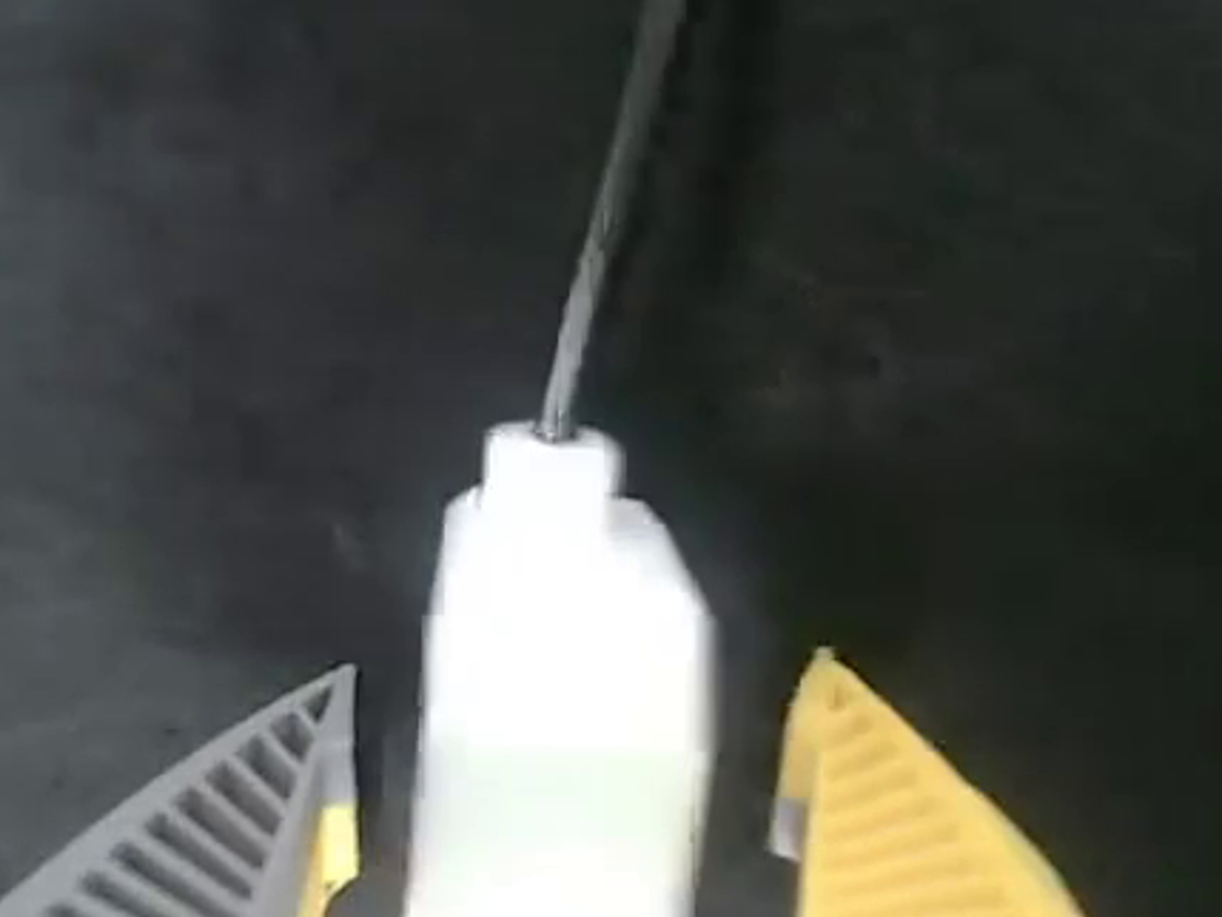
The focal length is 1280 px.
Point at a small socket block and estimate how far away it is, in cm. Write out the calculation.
Location: (551, 810)
Opposite edges: (418, 780), (705, 803)
Span in pixels = √((705 − 418)² + (803 − 780)²) = 288 px
True span ≈ 2.5 cm
Depth = focal length × true span ÷ span in pixels = 1280 × 2.5 ÷ 288 = 11.1 cm
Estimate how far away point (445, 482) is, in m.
0.14
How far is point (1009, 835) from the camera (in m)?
0.10
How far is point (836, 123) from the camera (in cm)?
12.7
